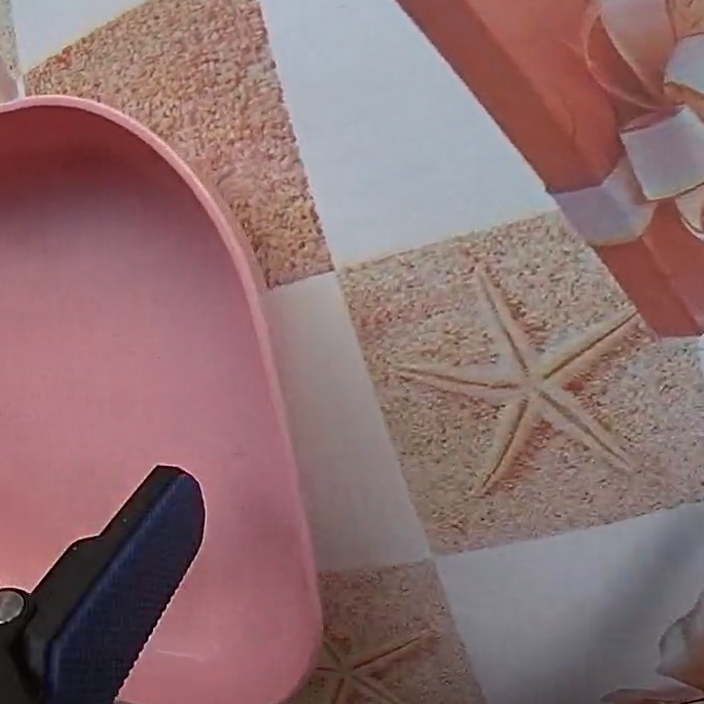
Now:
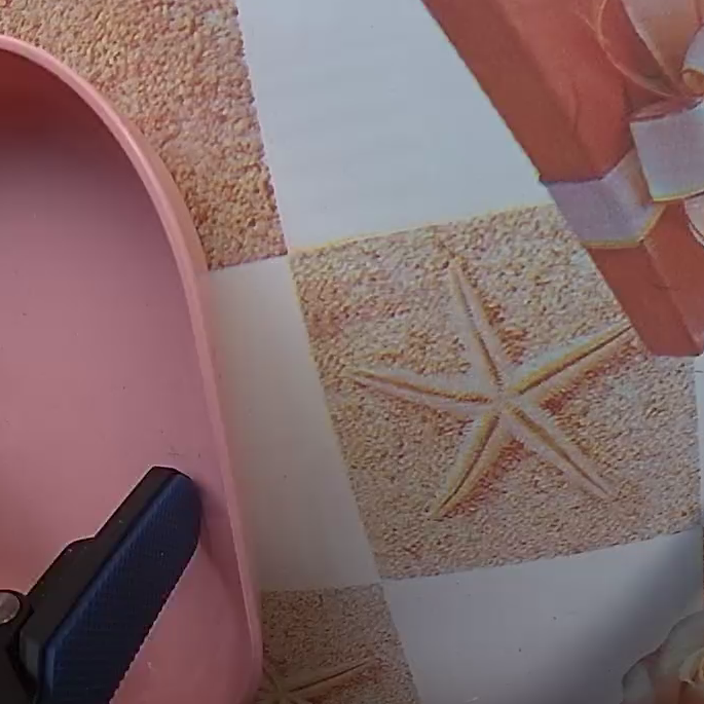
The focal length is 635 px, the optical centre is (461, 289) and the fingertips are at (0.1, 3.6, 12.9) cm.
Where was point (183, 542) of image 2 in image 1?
[190, 535]
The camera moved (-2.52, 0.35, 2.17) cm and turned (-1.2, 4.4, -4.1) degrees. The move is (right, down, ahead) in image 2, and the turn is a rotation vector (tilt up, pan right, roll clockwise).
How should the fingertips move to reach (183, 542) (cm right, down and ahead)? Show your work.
Match in image 1: (190, 535)
Lens distortion: too large to triangulate
Estimated depth ≈ 10.9 cm
Right of the camera ≈ -5.4 cm
Down from the camera ≈ 4.9 cm
Offset = (right, down, depth) − fingertips = (-5.4, 4.9, 10.9) − (0.1, 3.6, 12.9) = (-5.5, 1.3, -2.0) cm
Is that point where the fingertips would close? no
